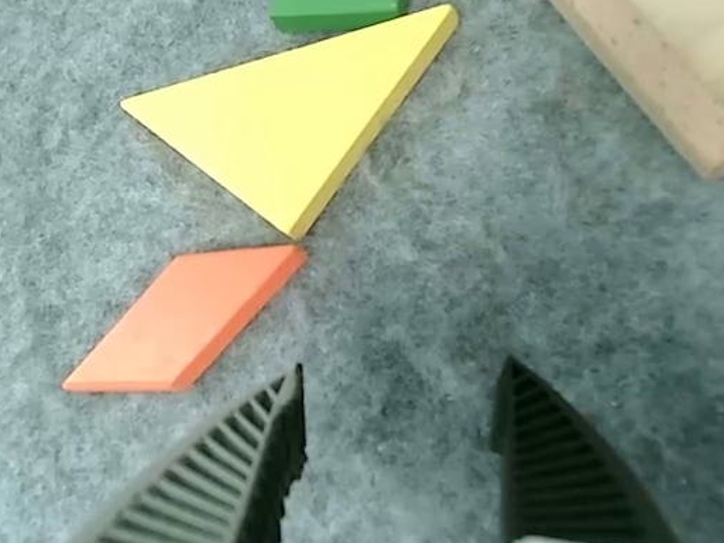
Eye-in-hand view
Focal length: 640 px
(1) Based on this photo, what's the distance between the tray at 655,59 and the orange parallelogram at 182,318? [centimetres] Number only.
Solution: 12.8
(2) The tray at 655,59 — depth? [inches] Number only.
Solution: 5.6
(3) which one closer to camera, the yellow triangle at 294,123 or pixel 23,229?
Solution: yellow triangle at 294,123
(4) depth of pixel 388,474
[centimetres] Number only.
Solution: 14.7
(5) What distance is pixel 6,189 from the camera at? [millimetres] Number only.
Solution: 202
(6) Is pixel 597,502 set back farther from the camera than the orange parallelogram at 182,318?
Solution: nope
